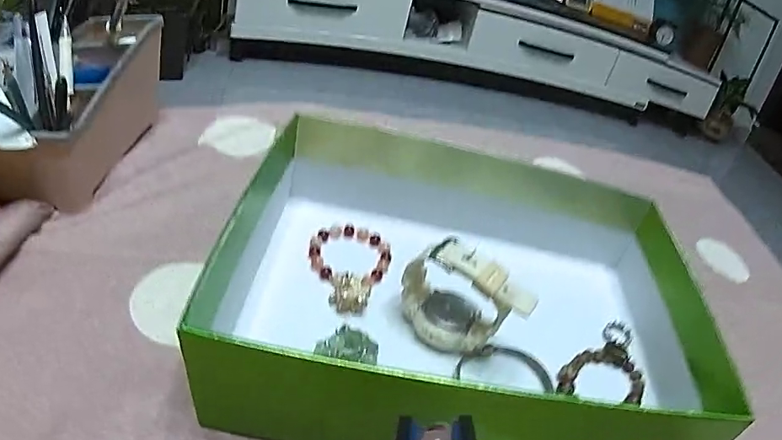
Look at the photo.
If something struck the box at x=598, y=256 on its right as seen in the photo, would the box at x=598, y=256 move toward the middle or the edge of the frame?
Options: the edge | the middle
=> the middle
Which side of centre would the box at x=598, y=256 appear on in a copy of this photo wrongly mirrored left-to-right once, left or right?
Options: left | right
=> left
